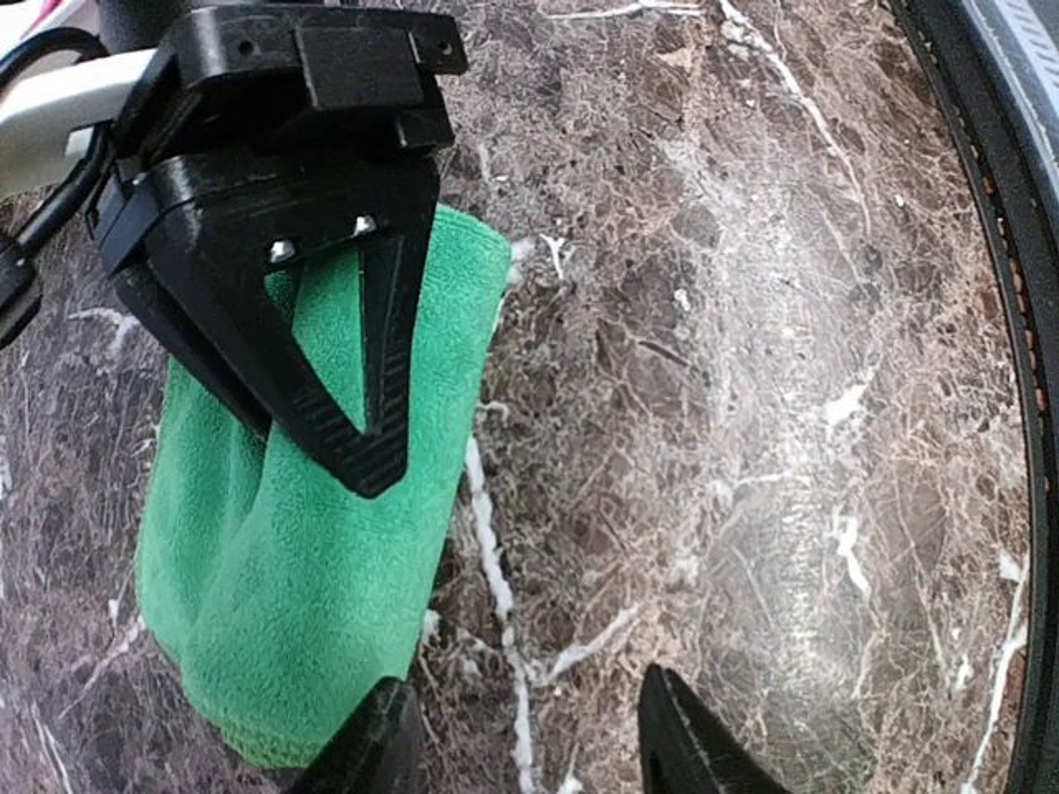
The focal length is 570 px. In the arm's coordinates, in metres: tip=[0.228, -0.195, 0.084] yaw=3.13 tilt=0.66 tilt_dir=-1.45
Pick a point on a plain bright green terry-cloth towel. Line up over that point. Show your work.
Plain bright green terry-cloth towel: pixel (285, 586)
Where the gripper would land: (553, 632)
Gap right in the picture: about -0.057 m
Gap up in the picture: about 0.017 m
Picture right, in the arm's axes = (cos(yaw), sin(yaw)) = (cos(3.13), sin(3.13)) = (-1.000, 0.012)
Picture up, in the arm's axes = (-sin(yaw), cos(yaw)) = (-0.012, -1.000)
Move = gap right * picture right + gap up * picture up = -0.057 * (-1.000, 0.012) + 0.017 * (-0.012, -1.000) = (0.057, -0.018) m
Target = tip + move = (0.228, -0.195) + (0.057, -0.018) = (0.285, -0.213) m
Length of the move = sqrt(0.057^2 + (-0.018)^2) = 0.060 m
Lined up already (within 0.02 m)? 0.060 >= 0.02, so no
